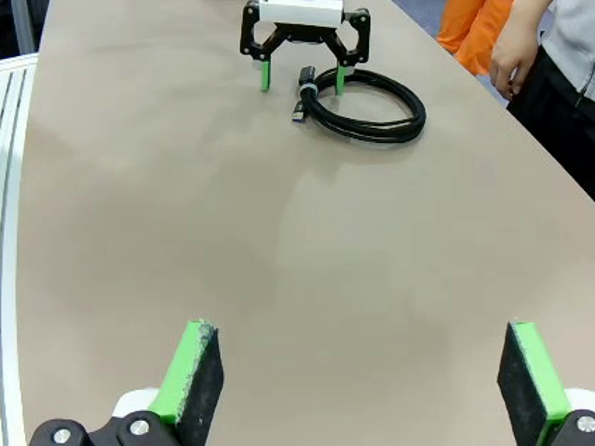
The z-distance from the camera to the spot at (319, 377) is 0.355 m.
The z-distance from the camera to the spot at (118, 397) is 0.330 m.
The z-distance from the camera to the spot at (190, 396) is 0.106 m.
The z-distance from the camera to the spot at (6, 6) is 2.177 m.
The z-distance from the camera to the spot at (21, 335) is 0.352 m.
